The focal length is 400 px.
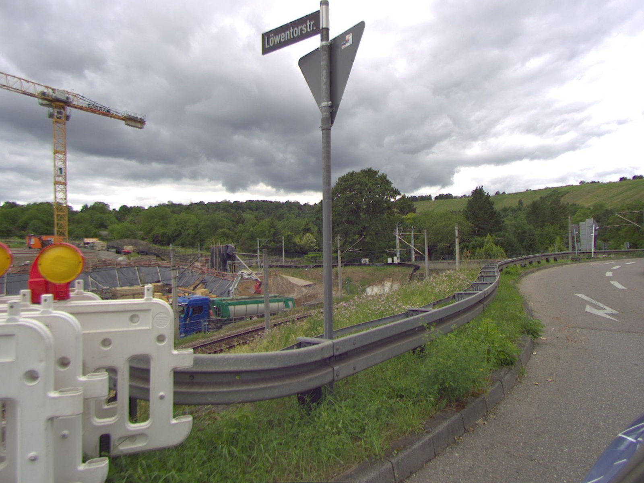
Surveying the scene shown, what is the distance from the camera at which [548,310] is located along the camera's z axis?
8.95 metres

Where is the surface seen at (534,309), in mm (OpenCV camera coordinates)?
(4512, 1386, 8644)

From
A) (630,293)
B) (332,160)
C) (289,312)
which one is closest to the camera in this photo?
(332,160)

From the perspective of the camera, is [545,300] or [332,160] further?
[545,300]

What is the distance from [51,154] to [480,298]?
77234mm

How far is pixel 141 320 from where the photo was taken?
39.0 meters

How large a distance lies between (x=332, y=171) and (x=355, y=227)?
76651mm

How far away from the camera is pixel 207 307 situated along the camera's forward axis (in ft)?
102

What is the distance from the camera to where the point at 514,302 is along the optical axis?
8134 millimetres

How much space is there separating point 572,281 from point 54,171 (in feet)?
240

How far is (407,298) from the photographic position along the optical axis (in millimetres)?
7618

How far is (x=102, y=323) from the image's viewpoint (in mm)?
37944

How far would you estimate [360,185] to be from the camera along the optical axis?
7959cm

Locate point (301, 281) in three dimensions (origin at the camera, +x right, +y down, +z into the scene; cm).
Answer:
(-344, 646, 6692)

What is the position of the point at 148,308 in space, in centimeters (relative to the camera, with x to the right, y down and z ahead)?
(-1956, 726, 4448)

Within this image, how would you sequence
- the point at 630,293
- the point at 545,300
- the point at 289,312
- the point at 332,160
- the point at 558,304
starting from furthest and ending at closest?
the point at 289,312 → the point at 630,293 → the point at 545,300 → the point at 558,304 → the point at 332,160

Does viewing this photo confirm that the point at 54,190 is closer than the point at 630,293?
No

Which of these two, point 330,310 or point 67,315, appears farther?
point 67,315

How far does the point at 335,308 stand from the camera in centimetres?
3389

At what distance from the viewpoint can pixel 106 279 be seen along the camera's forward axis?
219ft

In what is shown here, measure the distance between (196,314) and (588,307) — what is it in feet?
87.4

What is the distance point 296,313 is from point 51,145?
189 ft

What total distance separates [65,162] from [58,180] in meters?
3.28
